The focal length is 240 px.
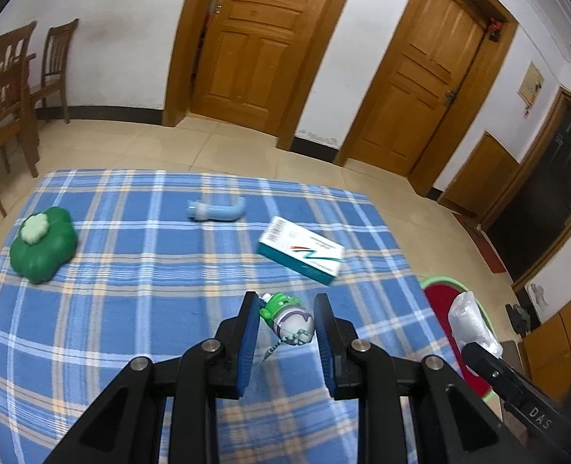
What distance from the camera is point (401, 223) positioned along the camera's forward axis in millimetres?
1511

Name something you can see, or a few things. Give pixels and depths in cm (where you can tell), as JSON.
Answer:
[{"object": "green flower-shaped container", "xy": [43, 244]}, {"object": "light blue curved tube", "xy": [217, 211], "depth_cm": 26.9}, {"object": "blue plaid tablecloth", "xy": [134, 276], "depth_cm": 19.7}]

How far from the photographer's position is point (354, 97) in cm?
142.6

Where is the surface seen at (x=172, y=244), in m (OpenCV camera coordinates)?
(-0.119, 0.013, 0.236)

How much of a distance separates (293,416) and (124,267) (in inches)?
7.99

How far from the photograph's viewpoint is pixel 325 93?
1.417m

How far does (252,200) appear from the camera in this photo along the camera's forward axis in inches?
12.75

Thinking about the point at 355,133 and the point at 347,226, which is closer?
the point at 347,226

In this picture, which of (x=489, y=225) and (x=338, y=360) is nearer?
(x=338, y=360)

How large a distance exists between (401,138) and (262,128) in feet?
3.934

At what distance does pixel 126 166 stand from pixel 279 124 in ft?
3.794

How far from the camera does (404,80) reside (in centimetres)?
148.1

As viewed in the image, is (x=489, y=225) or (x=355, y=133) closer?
(x=355, y=133)

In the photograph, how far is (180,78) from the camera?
4.390 ft

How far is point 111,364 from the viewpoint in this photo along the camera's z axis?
0.135 m

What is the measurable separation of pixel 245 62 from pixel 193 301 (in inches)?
72.66

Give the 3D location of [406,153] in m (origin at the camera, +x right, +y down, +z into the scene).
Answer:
(1.110, -0.732, 1.977)

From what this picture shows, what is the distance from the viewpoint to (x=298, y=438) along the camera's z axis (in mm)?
139
